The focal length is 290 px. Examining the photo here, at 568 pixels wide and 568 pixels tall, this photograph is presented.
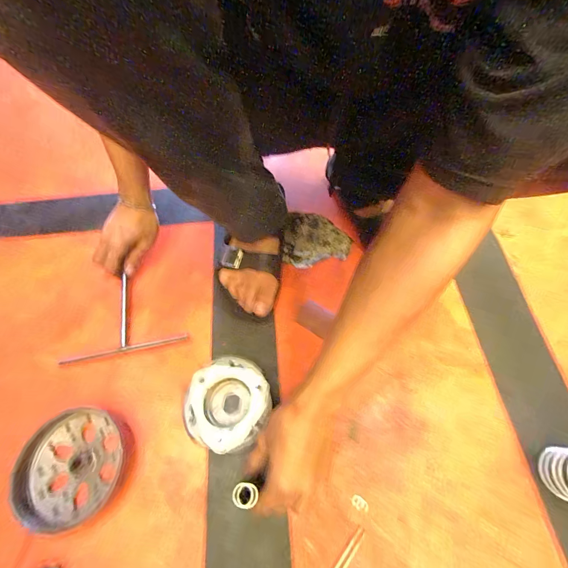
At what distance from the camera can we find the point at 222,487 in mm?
380

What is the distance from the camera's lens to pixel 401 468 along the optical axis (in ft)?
1.255

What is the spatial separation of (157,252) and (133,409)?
26.1cm

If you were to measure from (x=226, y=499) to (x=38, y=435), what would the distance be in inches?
10.23

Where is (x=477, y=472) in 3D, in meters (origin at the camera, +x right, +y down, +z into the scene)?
(0.245, 0.240, 0.373)

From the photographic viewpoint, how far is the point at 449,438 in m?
0.393

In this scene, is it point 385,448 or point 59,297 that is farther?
point 59,297

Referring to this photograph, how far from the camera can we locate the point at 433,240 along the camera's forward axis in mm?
241

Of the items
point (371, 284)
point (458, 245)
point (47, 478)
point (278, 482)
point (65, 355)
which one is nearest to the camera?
point (458, 245)

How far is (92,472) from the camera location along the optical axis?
0.389 m

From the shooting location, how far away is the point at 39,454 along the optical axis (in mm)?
391

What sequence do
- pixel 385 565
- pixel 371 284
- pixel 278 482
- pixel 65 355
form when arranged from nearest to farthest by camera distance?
pixel 371 284, pixel 278 482, pixel 385 565, pixel 65 355

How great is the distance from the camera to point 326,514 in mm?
360

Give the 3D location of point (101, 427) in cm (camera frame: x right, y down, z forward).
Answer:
(-25.1, 19.7, 40.4)

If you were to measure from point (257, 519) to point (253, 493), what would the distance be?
0.097 meters

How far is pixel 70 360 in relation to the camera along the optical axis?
1.501 feet

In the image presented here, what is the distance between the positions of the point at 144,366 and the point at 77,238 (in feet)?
0.987

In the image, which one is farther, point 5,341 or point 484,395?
point 5,341

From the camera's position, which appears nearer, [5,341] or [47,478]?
[47,478]

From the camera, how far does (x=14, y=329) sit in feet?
1.653

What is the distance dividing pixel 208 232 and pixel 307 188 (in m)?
0.267

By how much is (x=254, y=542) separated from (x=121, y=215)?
0.487 m

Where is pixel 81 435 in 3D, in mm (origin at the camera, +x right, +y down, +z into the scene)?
(-280, 209, 407)
